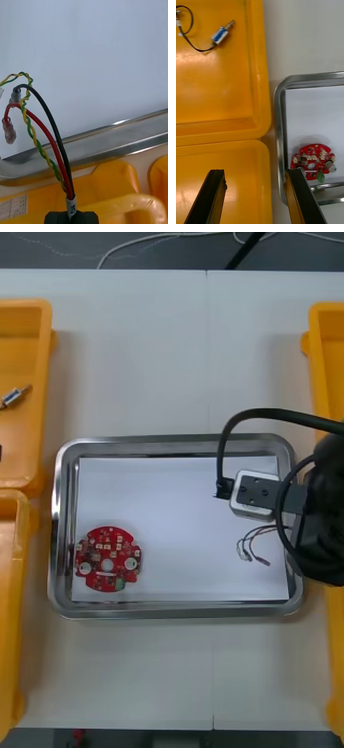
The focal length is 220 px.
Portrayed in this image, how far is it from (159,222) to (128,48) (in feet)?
0.499

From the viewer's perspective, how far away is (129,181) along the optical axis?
209 millimetres

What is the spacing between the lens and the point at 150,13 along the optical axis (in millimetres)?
195

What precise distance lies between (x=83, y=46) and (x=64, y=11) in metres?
0.034

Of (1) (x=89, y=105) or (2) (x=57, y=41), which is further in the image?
(1) (x=89, y=105)

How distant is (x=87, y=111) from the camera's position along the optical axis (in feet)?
0.708

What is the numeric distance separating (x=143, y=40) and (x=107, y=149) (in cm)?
10.5

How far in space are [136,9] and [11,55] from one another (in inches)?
4.62

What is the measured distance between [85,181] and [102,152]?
43mm

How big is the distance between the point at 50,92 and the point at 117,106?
0.221 feet

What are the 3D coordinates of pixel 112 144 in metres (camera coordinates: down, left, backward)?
(0.030, -0.026, -0.202)

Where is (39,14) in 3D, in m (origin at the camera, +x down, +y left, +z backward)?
(-0.084, 0.038, -0.185)

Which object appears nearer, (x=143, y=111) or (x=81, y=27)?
(x=81, y=27)

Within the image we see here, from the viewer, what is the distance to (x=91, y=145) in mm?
204

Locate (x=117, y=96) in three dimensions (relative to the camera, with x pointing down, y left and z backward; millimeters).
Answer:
(-15, -33, -215)

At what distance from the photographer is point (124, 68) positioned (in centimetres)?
20.7

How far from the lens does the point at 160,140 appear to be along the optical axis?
0.652ft

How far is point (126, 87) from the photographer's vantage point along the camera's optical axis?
21.3 centimetres

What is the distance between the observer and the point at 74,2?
18.6 cm

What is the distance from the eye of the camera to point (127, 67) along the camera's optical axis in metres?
0.207

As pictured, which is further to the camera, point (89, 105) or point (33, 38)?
point (89, 105)
